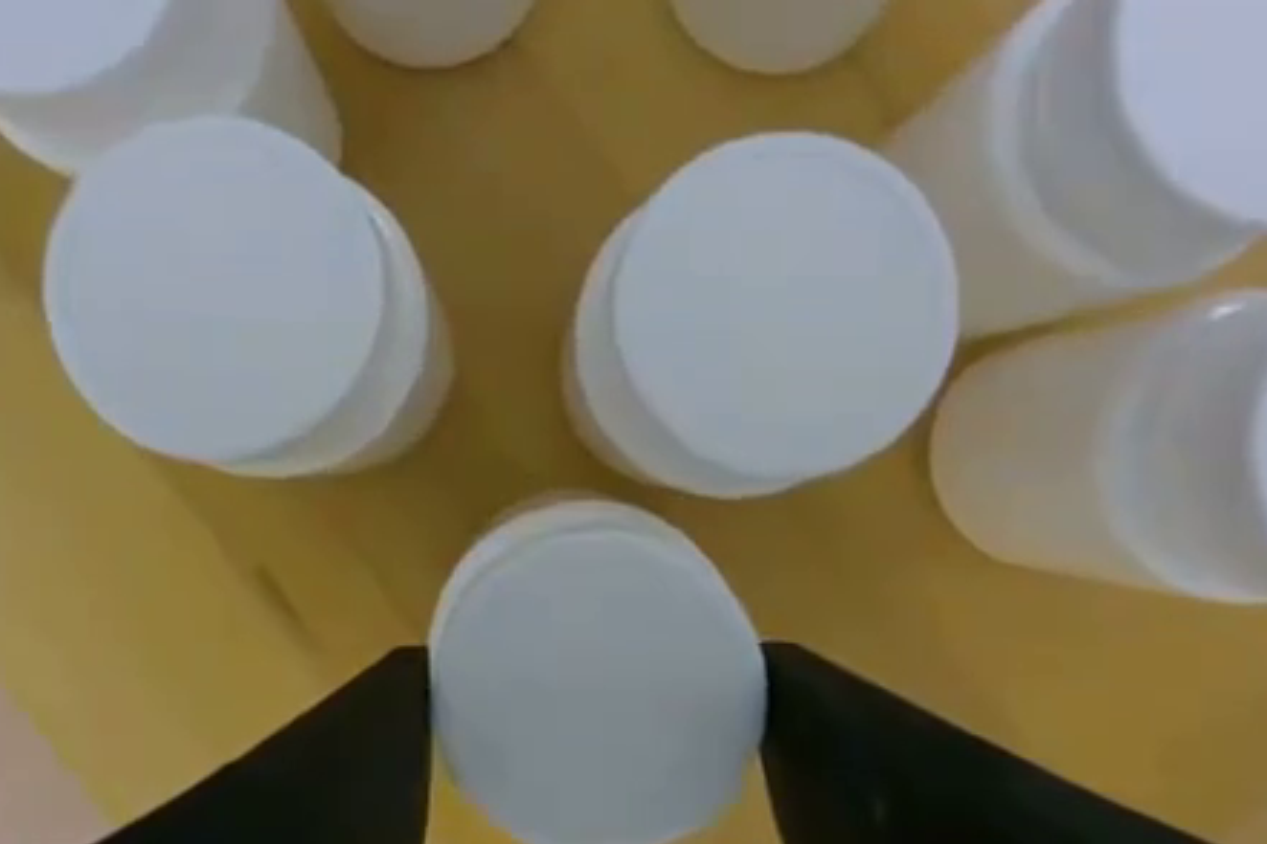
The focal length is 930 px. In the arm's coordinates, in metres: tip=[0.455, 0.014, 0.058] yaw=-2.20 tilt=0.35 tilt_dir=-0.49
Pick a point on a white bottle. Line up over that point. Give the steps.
White bottle: pixel (1185, 455)
Spot straight below the gripper: (604, 688)
Gap right in the picture ≈ 0.065 m
Gap up in the picture ≈ 0.028 m
Picture right, in the arm's axes = (cos(yaw), sin(yaw)) = (cos(-2.20), sin(-2.20)) = (-0.589, -0.808)
Picture up, in the arm's axes = (-sin(yaw), cos(yaw)) = (0.808, -0.589)
Move = gap right × picture right + gap up × picture up = 0.065 × (-0.589, -0.808) + 0.028 × (0.808, -0.589) = (-0.016, -0.069) m
Target = tip + move = (0.455, 0.014) + (-0.016, -0.069) = (0.439, -0.055) m
Distance to move = √((-0.016)² + (-0.069)²) = 0.071 m
Lined up already (within 0.02 m)? 0.071 ≥ 0.02, so no
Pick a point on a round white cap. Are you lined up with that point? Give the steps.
Round white cap: pixel (788, 274)
Spot straight below the gripper: (604, 688)
Gap right in the picture ≈ 0.018 m
Gap up in the picture ≈ 0.045 m
Picture right, in the arm's axes = (cos(yaw), sin(yaw)) = (cos(-2.20), sin(-2.20)) = (-0.589, -0.808)
Picture up, in the arm's axes = (-sin(yaw), cos(yaw)) = (0.808, -0.589)
Move = gap right × picture right + gap up × picture up = 0.018 × (-0.589, -0.808) + 0.045 × (0.808, -0.589) = (0.026, -0.041) m
Target = tip + move = (0.455, 0.014) + (0.026, -0.041) = (0.481, -0.027) m
Distance to move = √(0.026² + (-0.041)²) = 0.049 m
Lined up (within 0.02 m)? 0.049 ≥ 0.02, so no
